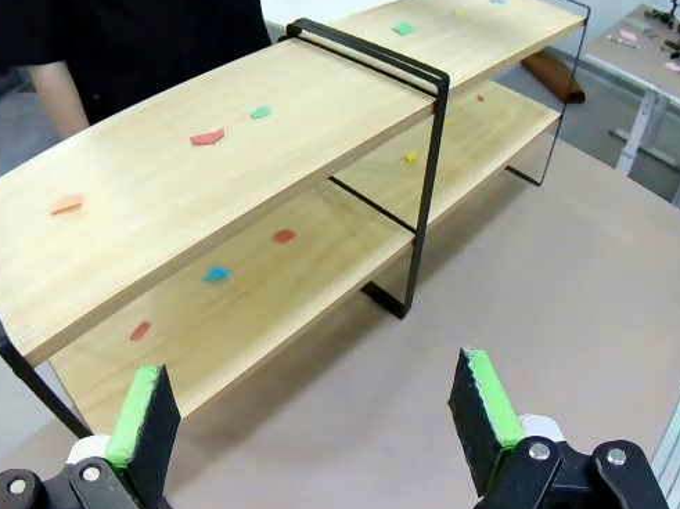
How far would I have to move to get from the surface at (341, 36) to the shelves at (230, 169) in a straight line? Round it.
22 cm.
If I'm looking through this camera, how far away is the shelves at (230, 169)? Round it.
36 cm.
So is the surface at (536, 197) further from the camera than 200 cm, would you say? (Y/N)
N.
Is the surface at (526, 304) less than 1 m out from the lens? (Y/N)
Y.
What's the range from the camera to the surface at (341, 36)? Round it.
48 cm.
